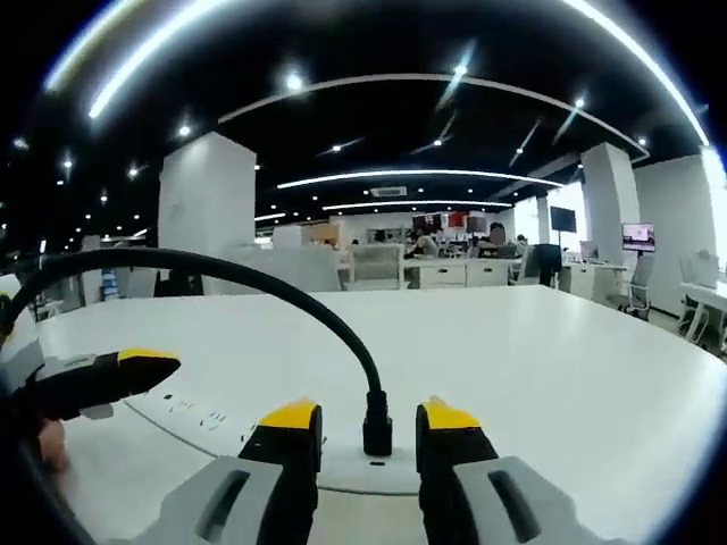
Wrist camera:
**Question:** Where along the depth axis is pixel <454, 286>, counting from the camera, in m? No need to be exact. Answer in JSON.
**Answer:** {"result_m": 2.0}

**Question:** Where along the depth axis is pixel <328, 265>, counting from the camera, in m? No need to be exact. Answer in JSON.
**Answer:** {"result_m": 1.0}

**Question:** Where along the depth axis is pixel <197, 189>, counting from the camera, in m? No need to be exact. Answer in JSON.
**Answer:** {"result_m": 2.0}

